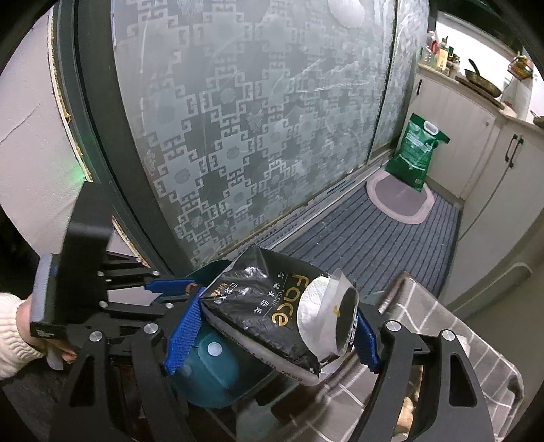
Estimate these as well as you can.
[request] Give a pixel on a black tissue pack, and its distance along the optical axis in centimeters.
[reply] (272, 306), 9.8 cm
